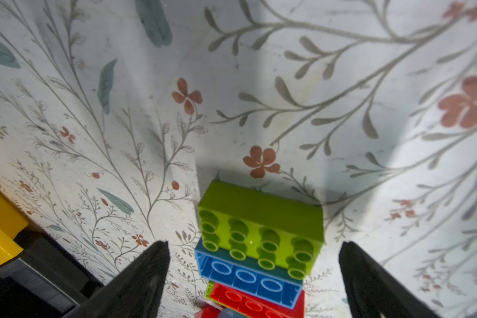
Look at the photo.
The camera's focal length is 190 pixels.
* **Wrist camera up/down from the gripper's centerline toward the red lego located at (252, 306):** Down
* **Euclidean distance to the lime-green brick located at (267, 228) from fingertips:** 1.3 cm
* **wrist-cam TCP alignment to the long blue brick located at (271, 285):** 0.9 cm right, then 4.0 cm down
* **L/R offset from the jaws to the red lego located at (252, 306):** 0.4 cm left
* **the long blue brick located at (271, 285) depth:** 12.0 cm
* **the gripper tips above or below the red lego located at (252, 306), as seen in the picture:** Above
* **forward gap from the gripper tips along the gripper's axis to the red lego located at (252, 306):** 1.5 cm
